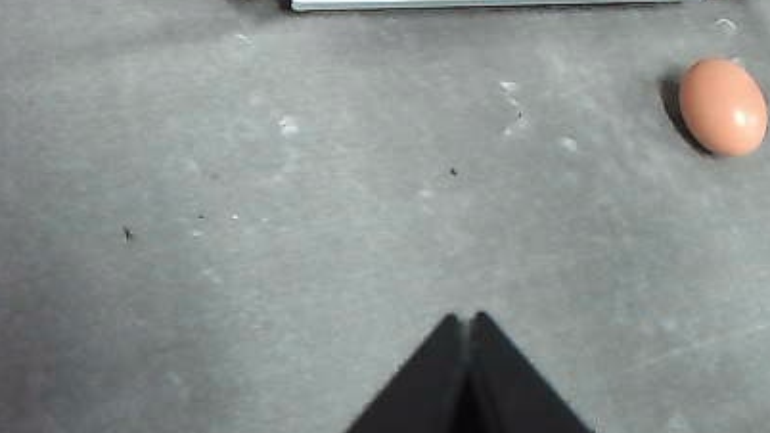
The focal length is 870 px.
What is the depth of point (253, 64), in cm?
40.2
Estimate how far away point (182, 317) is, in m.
0.325
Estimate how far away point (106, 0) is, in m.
0.391
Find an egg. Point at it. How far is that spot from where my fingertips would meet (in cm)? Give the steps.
Where the fingertips would meet: at (475, 336), depth ≈ 12.3 cm
Egg: at (724, 108), depth ≈ 47.6 cm
Ahead = object depth - fingertip depth = 47.6 - 12.3 = 35.3 cm
Right of the fingertips ≈ 13.9 cm
Down from the fingertips ≈ -4.0 cm
Straight-line distance = √(ahead² + right² + down²) = √(35.3² + 13.9² + (-4.0)²) = 38.1 cm
